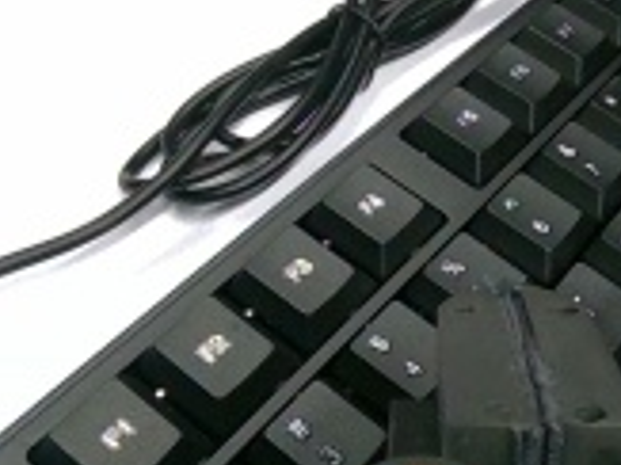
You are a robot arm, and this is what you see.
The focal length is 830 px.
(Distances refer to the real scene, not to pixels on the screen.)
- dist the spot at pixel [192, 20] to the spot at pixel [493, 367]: 150mm
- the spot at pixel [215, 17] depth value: 212mm
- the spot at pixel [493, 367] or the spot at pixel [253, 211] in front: the spot at pixel [493, 367]
